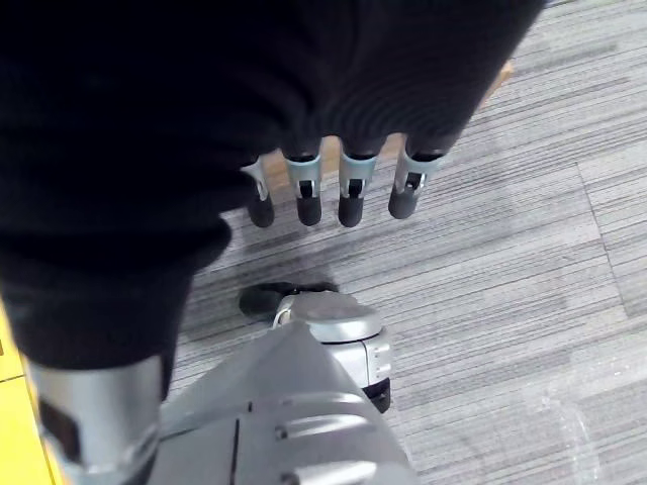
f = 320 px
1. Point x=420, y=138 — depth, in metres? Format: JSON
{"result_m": 0.095}
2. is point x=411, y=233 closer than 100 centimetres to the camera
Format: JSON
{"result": true}
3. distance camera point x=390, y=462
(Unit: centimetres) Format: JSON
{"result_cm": 12.9}
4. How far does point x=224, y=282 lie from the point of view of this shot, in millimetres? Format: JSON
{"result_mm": 576}
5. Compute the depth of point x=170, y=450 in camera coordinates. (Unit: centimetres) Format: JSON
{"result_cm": 13.9}
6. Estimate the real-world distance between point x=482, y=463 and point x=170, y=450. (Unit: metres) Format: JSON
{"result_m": 0.593}
